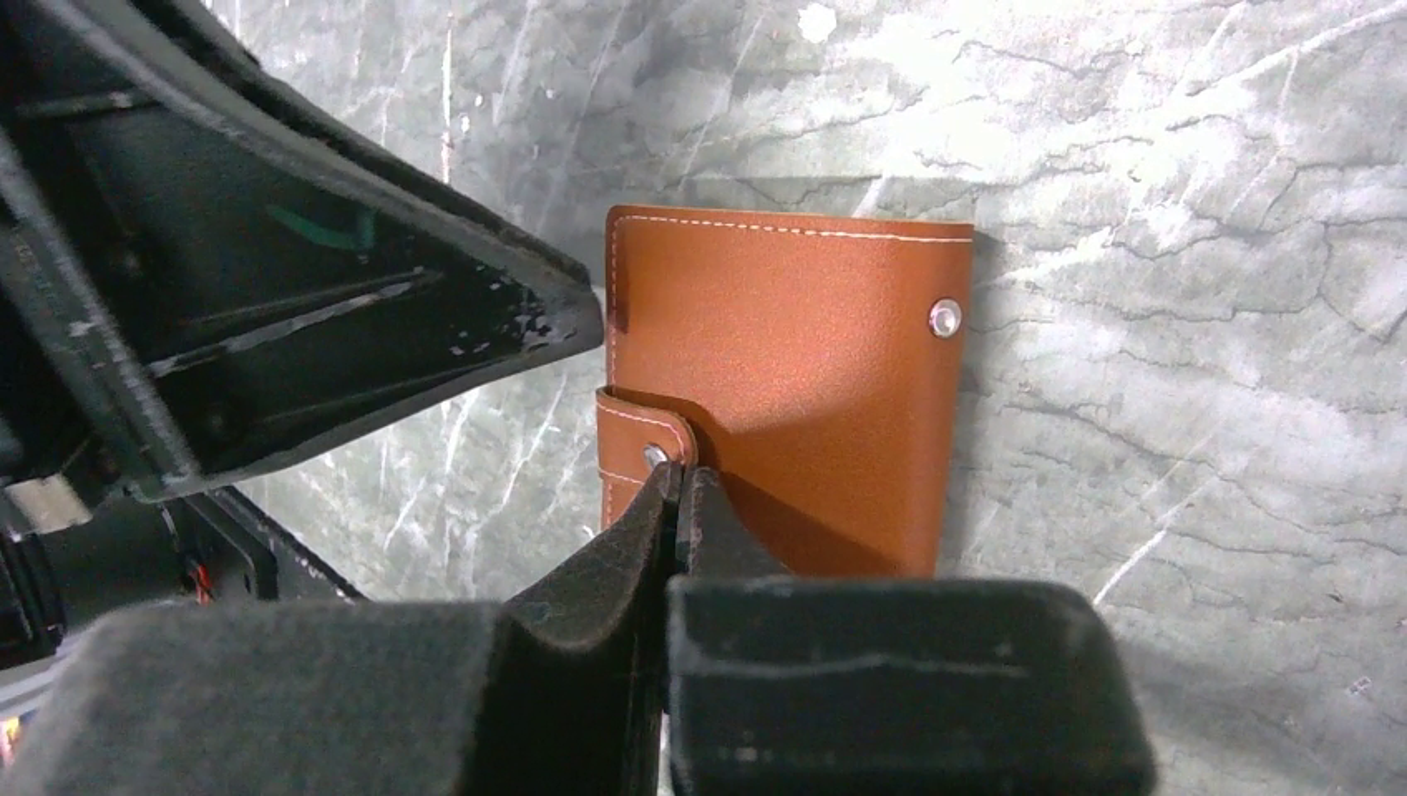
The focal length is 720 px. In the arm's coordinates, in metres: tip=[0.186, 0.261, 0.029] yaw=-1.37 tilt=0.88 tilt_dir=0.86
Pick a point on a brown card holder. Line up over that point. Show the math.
Brown card holder: at (783, 315)
Spot straight below the gripper: (748, 459)
Gap right in the image ≈ 0.019 m
Gap up in the image ≈ 0.035 m
Image right, in the arm's axes = (cos(yaw), sin(yaw)) = (cos(-1.37), sin(-1.37)) = (0.199, -0.980)
Image up, in the arm's axes = (-sin(yaw), cos(yaw)) = (0.980, 0.199)
Move = gap right × image right + gap up × image up = 0.019 × (0.199, -0.980) + 0.035 × (0.980, 0.199) = (0.038, -0.012) m
Target = tip + move = (0.186, 0.261) + (0.038, -0.012) = (0.224, 0.249) m
Distance to move = √(0.038² + (-0.012)²) = 0.040 m
Lined up to begin with (within 0.02 m)? 0.040 ≥ 0.02, so no
